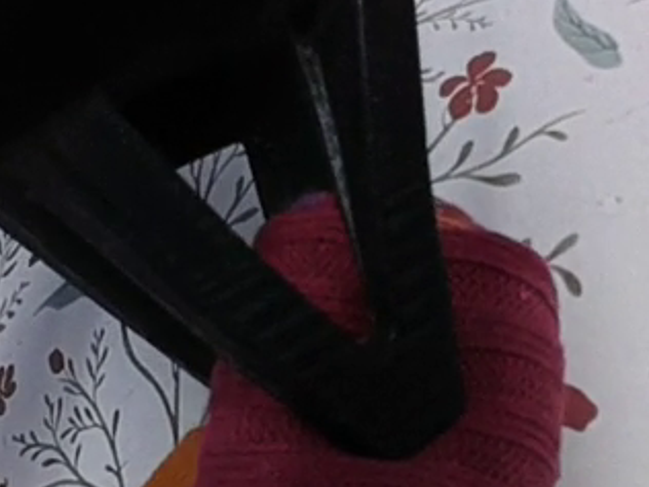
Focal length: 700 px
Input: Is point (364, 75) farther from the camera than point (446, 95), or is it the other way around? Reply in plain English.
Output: Point (446, 95) lies farther out.
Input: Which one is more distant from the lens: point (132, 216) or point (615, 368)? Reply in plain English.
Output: Point (615, 368) is the farther one.
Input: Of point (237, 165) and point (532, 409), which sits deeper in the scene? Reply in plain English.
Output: Farther: point (237, 165)
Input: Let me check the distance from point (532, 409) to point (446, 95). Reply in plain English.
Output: They're about 3.5 in apart.
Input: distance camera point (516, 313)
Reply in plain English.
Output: It's 3.8 in away.
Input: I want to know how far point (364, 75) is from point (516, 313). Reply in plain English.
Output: That's roughly 1.6 in.
